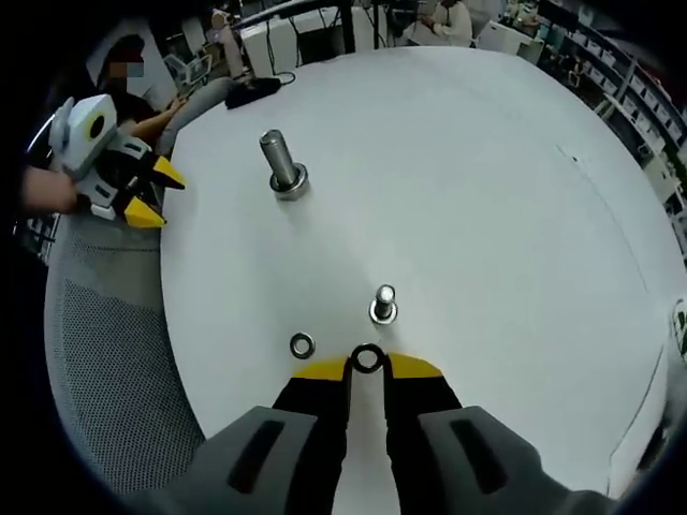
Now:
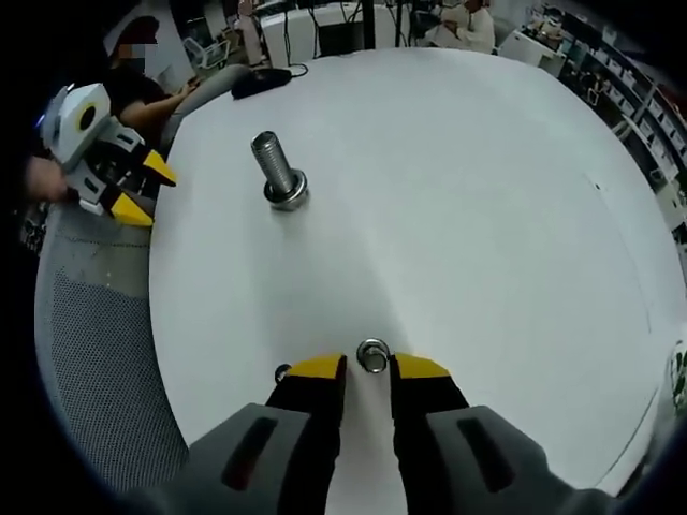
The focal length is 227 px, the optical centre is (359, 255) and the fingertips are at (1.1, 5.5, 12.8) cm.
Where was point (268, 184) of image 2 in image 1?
[274, 175]
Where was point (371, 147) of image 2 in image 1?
[361, 141]
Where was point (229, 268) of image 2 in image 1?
[241, 257]
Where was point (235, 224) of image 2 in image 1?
[244, 218]
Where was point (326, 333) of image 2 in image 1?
[333, 324]
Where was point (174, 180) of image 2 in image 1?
[183, 183]
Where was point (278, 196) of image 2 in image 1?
[283, 187]
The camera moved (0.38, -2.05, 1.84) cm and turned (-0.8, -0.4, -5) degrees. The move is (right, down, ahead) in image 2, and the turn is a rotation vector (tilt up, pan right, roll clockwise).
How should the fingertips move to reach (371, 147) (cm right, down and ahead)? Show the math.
Same point in image 1: (361, 141)
Lens distortion: small
With the camera's turn undone = (361, 141) rotated by (0.8, 0.4, 5) degrees = (373, 138)
Disparity in y = 138 - 147 = -9 px, too small to triangulate
Depth by eye ≈ 20.9 cm
Right of the camera ≈ 1.3 cm
Down from the camera ≈ -10.9 cm
From the fingertips = (right, down, depth) - fingertips = (1.3, -10.9, 20.9) - (1.1, 5.5, 12.8) = (0.2, -16.4, 8.1) cm
If I closed now, would that point be between the fingertips? no
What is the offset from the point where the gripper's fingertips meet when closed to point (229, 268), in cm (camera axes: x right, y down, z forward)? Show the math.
Same point in image 1: (241, 257)
Lens distortion: too large to triangulate
Depth by eye ≈ 16.6 cm
Right of the camera ≈ -10.8 cm
Down from the camera ≈ 1.1 cm
From the fingertips = (right, down, depth) - fingertips = (-10.8, 1.1, 16.6) - (1.1, 5.5, 12.8) = (-11.9, -4.4, 3.8) cm
If I closed now, would that point be between the fingertips? no
